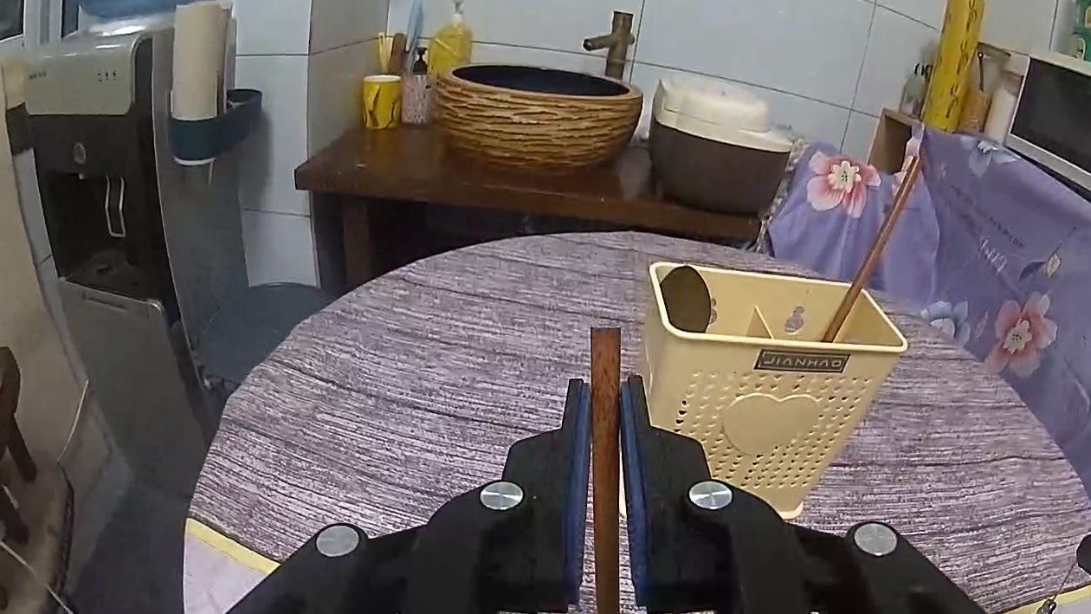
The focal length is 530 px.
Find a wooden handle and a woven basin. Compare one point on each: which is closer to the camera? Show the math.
Wooden handle: pixel (909, 175), depth ≈ 31.0 cm
Woven basin: pixel (515, 116), depth ≈ 79.5 cm
Compare the depths: 31.0 < 79.5
Closer to the camera: wooden handle
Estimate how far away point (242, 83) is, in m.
0.741
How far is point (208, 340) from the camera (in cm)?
70.6
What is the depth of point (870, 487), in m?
0.353
